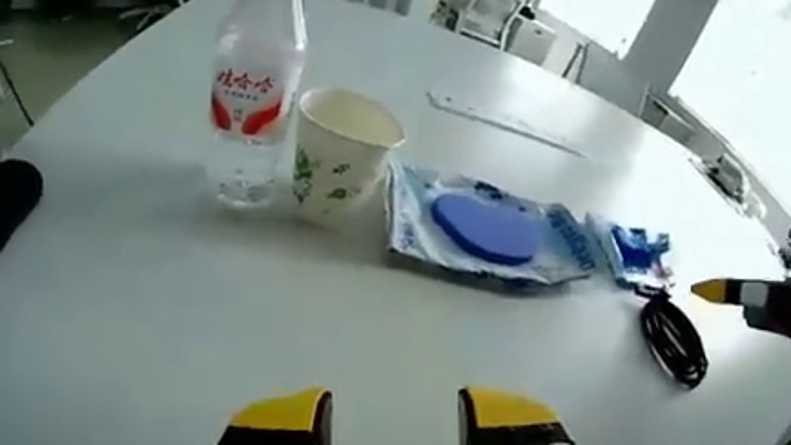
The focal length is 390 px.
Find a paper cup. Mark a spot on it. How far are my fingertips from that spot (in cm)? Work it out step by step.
Where the fingertips would meet: pixel (388, 372), depth ≈ 12.4 cm
Paper cup: pixel (330, 112), depth ≈ 26.1 cm
Ahead = object depth − fingertip depth = 26.1 − 12.4 = 13.7 cm
Right of the fingertips ≈ -4.3 cm
Down from the fingertips ≈ -12.9 cm
Total distance = √(ahead² + right² + down²) = √(13.7² + (-4.3)² + (-12.9)²) = 19.3 cm
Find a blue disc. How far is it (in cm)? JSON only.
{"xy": [496, 234], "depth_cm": 31.8}
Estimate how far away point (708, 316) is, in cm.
38.2
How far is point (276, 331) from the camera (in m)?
0.201
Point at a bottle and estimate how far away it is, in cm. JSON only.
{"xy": [261, 35], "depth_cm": 18.2}
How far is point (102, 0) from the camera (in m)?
2.035
